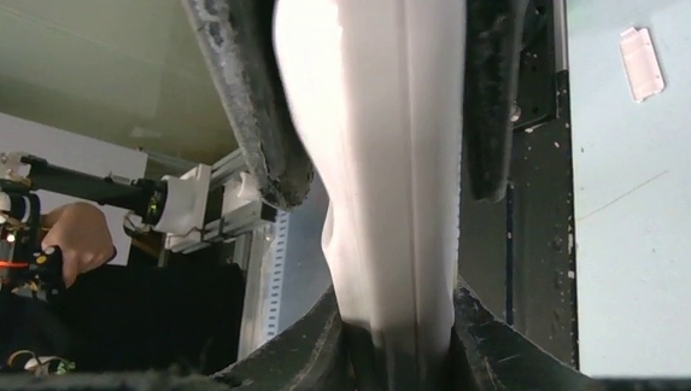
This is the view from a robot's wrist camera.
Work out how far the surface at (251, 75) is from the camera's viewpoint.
2.6in
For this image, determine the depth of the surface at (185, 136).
88.6in
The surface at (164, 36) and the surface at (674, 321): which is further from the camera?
The surface at (164, 36)
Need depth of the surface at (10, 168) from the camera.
36.3in
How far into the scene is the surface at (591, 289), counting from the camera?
14.2in
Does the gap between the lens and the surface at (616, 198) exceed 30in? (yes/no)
No
